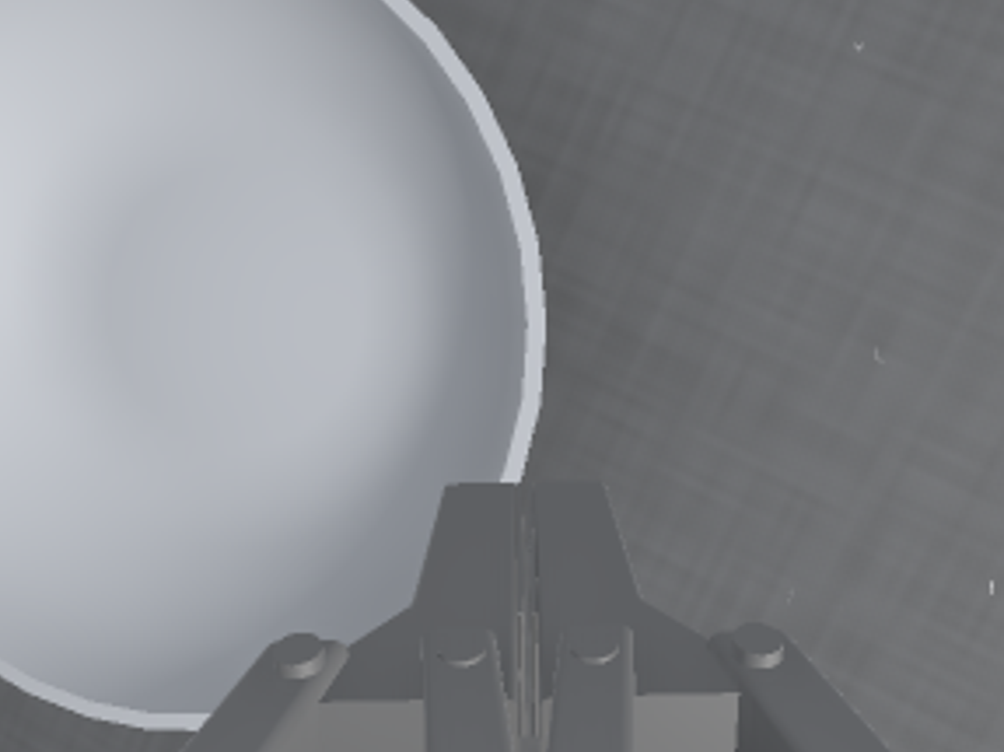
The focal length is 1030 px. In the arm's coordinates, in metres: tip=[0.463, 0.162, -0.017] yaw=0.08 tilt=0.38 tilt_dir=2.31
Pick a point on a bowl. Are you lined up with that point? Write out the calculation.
Bowl: pixel (162, 299)
Spot straight below the gripper: (609, 432)
Gap right in the picture ≈ -0.093 m
Gap up in the picture ≈ 0.027 m
Picture right, in the arm's axes = (cos(yaw), sin(yaw)) = (cos(0.08), sin(0.08)) = (0.997, 0.080)
Picture up, in the arm's axes = (-sin(yaw), cos(yaw)) = (-0.080, 0.997)
Move = gap right * picture right + gap up * picture up = -0.093 * (0.997, 0.080) + 0.027 * (-0.080, 0.997) = (-0.095, 0.019) m
Target = tip + move = (0.463, 0.162) + (-0.095, 0.019) = (0.368, 0.181) m
Length of the move = sqrt((-0.095)^2 + 0.019^2) = 0.097 m
Lined up (within 0.02 m)? 0.097 >= 0.02, so no
